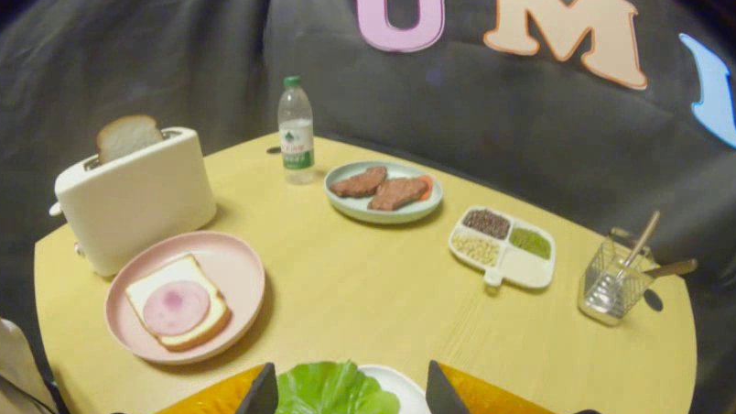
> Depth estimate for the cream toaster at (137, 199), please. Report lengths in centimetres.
Maybe 31.1 cm.
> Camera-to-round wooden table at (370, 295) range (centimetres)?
Around 33.7 cm.
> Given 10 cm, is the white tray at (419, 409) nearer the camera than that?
no
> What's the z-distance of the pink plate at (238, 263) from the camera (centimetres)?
I'd say 34.3 cm.
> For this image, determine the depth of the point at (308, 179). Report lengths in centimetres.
Looks like 57.5 cm.
